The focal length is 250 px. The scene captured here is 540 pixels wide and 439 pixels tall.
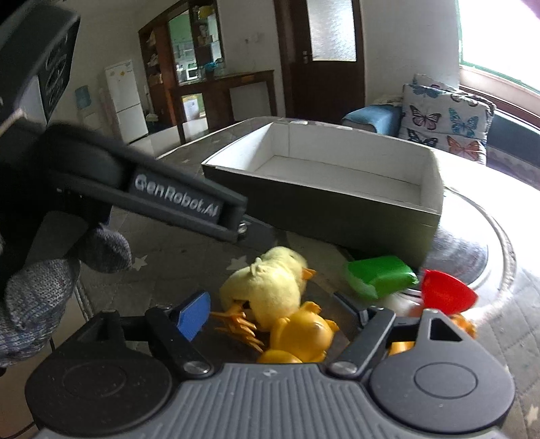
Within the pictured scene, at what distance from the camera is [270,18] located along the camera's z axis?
69.35 inches

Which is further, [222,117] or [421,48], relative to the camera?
[222,117]

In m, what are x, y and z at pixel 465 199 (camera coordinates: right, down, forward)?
(0.324, -0.054, 0.318)

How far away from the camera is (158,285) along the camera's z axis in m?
0.246

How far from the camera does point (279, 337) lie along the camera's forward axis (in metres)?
0.160

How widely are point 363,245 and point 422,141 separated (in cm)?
141.9

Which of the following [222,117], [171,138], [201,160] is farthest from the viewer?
[171,138]

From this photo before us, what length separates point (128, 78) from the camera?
9.719ft

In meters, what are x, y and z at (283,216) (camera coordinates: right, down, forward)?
(0.015, -0.018, 0.276)

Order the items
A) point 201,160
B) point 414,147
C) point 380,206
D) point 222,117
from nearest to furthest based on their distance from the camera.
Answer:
point 380,206 < point 414,147 < point 201,160 < point 222,117

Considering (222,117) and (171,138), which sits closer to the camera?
(222,117)

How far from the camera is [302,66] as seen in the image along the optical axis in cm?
207.0

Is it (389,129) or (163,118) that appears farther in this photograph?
(163,118)

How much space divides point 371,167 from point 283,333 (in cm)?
31.3

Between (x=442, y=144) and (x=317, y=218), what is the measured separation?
4.726 ft

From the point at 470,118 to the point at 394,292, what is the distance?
1.558m

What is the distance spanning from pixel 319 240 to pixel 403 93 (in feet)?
5.177

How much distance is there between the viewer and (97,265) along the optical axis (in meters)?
0.105

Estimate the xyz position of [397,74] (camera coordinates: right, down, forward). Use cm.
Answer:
(96.9, -119.3, 143.6)

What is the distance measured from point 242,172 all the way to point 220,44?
9.650ft

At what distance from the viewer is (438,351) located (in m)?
0.055

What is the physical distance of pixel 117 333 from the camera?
0.067 metres

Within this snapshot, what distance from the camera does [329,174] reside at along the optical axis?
15.07 inches
